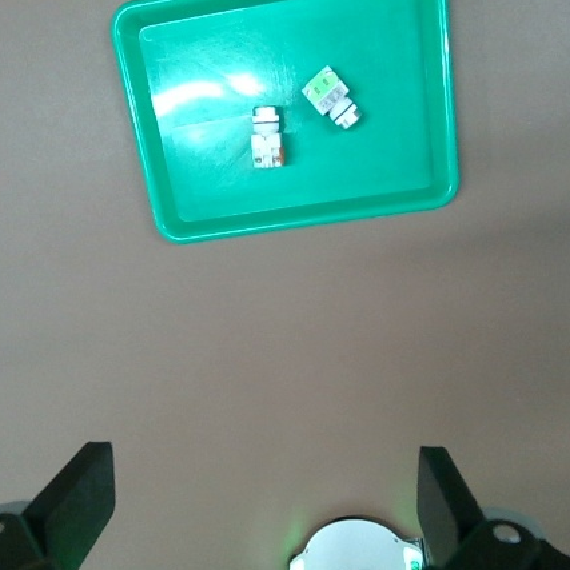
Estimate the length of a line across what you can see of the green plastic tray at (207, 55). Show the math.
Actual span ≈ 33.4 cm
Opposite edges: (133, 118), (450, 75)
Span in the image = √((450 − 133)² + (118 − 75)²) = 320 px
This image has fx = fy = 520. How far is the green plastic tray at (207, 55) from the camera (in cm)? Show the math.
Distance from the camera = focal length × actual span ÷ span in the image = 520 × 33.4 ÷ 320 = 54.3 cm
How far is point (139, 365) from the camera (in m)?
0.665
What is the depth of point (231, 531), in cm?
74.0
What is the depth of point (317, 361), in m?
0.651
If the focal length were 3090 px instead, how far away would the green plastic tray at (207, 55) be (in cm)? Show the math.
Distance from the camera = focal length × actual span ÷ span in the image = 3090 × 33.4 ÷ 320 = 322.5 cm
